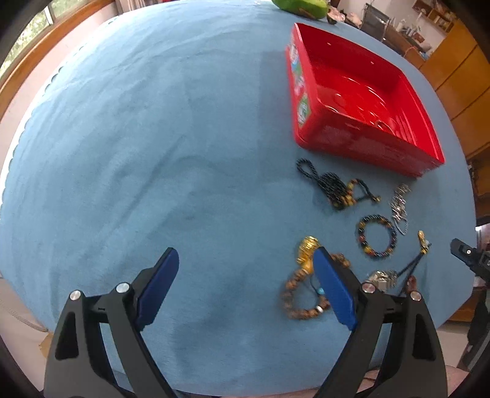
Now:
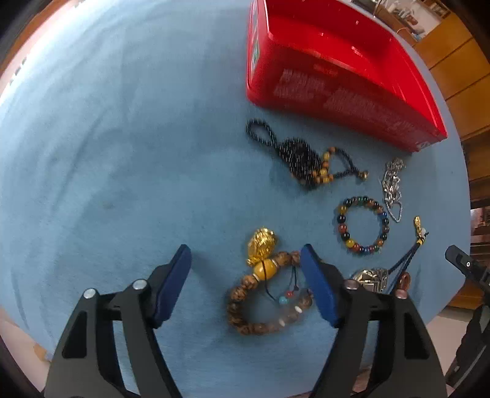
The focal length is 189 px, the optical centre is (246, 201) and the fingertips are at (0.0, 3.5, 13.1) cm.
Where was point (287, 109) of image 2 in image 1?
[323, 150]
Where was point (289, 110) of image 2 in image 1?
[325, 150]
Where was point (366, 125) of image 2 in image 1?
[379, 160]
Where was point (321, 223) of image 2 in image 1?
[347, 234]
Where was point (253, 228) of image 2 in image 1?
[302, 236]
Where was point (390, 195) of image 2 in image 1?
[397, 213]
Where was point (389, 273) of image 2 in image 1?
[398, 275]
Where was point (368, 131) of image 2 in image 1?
[381, 164]
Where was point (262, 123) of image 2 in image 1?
[307, 161]
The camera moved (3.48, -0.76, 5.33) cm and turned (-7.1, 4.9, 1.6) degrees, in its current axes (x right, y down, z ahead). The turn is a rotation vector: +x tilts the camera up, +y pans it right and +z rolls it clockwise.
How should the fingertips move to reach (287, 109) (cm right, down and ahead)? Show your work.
Same point in image 1: (323, 150)
Lens distortion: too large to triangulate
Estimated depth ≈ 14.2 cm
Right of the camera ≈ 3.4 cm
Down from the camera ≈ -7.7 cm
Offset = (right, down, depth) − fingertips = (3.4, -7.7, 14.2) − (0.0, 3.5, 13.1) = (3.4, -11.2, 1.1) cm
Between the fingers? no
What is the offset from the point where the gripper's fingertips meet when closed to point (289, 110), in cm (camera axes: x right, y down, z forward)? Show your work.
Same point in image 1: (325, 150)
Lens distortion: too large to triangulate
Estimated depth ≈ 14.3 cm
Right of the camera ≈ 3.7 cm
Down from the camera ≈ -7.7 cm
Offset = (right, down, depth) − fingertips = (3.7, -7.7, 14.3) − (0.0, 3.5, 13.1) = (3.7, -11.2, 1.2) cm
Between the fingers? no
